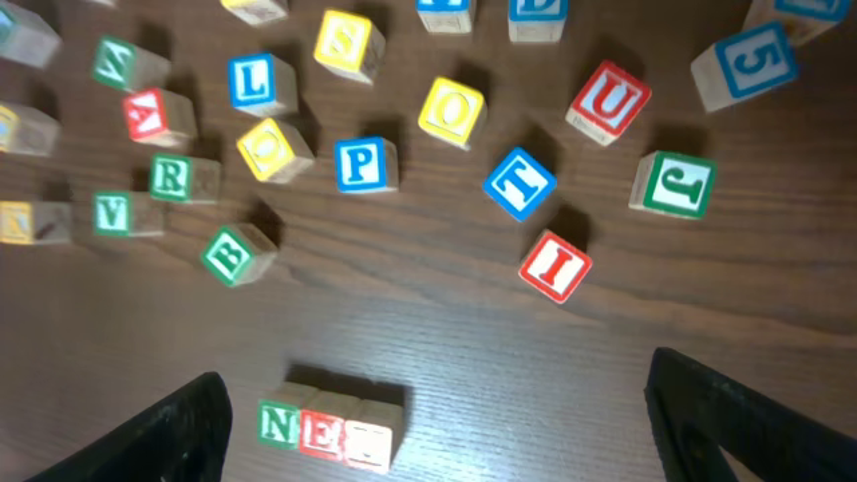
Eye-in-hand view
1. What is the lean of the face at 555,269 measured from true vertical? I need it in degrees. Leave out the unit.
90
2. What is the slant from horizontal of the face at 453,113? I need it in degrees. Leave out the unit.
1
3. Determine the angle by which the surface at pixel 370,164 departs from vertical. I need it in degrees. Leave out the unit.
89
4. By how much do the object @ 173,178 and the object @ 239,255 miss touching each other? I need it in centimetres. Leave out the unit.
3
